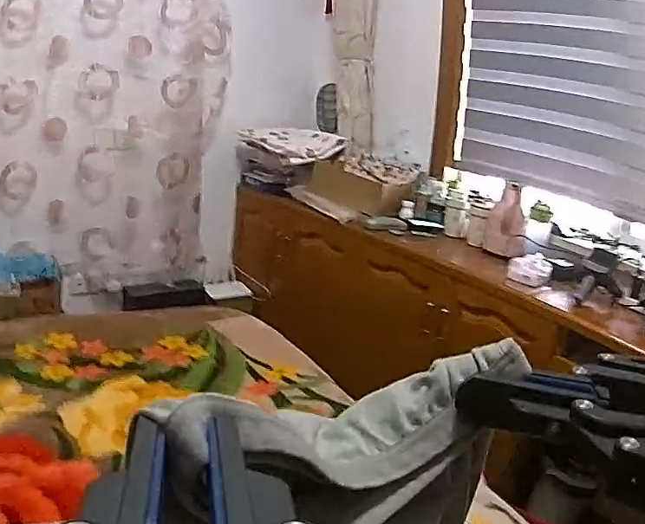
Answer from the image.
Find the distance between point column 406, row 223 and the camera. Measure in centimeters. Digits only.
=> 188.4
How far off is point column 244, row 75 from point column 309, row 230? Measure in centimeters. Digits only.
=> 77.3
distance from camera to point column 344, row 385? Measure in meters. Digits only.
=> 1.942
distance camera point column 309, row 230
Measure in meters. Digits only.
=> 2.026
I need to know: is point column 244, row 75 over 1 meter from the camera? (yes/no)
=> Yes.
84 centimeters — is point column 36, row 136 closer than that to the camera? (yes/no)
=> No.
